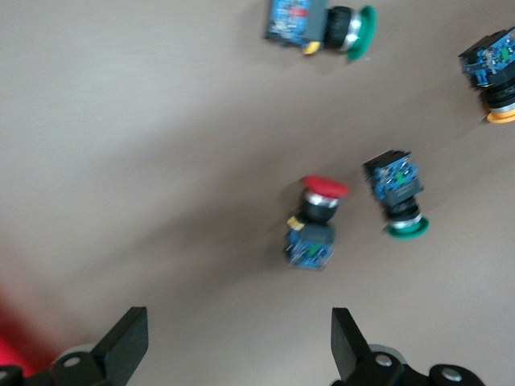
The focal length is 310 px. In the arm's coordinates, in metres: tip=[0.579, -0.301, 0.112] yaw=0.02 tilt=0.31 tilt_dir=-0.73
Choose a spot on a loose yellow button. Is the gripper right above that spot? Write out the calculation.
Loose yellow button: pixel (494, 76)
Spot straight below the gripper: (217, 229)
Offset right in the image ≈ 0.249 m
Offset up in the image ≈ 0.124 m
Image right, in the arm's axes = (cos(yaw), sin(yaw)) = (cos(0.02), sin(0.02)) = (1.000, 0.020)
Image up, in the arm's axes = (-sin(yaw), cos(yaw)) = (-0.020, 1.000)
Move = offset right × image right + offset up × image up = 0.249 × (1.000, 0.020) + 0.124 × (-0.020, 1.000) = (0.247, 0.129) m
Target = tip + move = (0.579, -0.301) + (0.247, 0.129) = (0.826, -0.172) m
Distance to move = √(0.247² + 0.129²) = 0.279 m
Lined up (within 0.02 m)? 0.279 ≥ 0.02, so no
